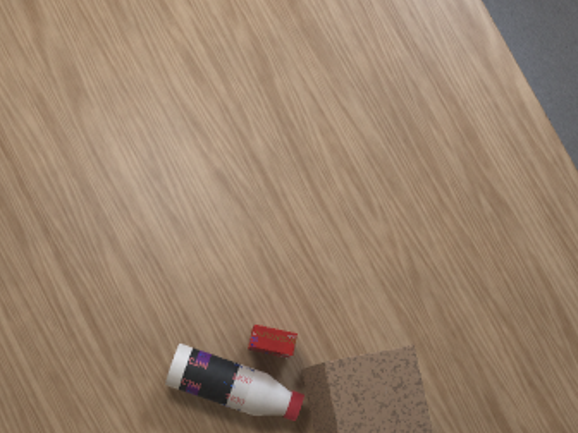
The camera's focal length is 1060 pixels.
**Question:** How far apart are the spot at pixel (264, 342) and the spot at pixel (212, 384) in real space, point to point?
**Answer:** Roughly 7.0 cm.

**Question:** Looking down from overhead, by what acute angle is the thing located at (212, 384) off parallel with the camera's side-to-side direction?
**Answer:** Roughly 18 degrees.

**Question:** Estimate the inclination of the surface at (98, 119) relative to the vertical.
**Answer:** Roughly 90 degrees.

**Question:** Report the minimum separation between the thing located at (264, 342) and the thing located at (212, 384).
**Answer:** Roughly 1.8 cm.

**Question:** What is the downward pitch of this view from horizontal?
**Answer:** Roughly 79 degrees.

